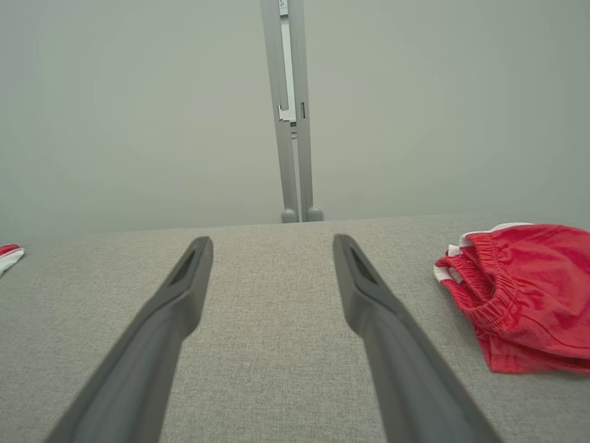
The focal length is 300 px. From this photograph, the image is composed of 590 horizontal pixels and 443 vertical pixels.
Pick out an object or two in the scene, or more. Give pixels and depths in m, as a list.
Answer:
- folded garment (545,295): 0.244 m

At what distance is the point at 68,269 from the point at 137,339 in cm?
44.2

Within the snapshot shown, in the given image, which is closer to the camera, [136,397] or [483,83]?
[136,397]

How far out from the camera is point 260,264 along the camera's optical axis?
378mm

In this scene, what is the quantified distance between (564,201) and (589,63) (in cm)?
29.4

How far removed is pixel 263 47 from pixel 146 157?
0.391m

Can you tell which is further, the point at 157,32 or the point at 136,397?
the point at 157,32

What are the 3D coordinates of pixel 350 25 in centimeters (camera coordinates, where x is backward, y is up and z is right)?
(-61.5, 39.3, 11.0)

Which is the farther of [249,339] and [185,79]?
[185,79]

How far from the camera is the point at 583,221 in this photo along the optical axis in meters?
0.756

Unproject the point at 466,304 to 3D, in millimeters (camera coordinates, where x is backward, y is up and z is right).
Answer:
(-277, -72, 147)

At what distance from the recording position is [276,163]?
751 millimetres

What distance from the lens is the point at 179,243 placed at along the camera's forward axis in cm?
44.8

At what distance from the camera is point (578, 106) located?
647mm

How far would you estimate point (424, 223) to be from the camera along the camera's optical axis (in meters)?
0.464

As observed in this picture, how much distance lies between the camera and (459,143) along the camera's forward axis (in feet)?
2.317

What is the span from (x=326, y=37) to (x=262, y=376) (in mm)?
639

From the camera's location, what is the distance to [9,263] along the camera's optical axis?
16.55 inches
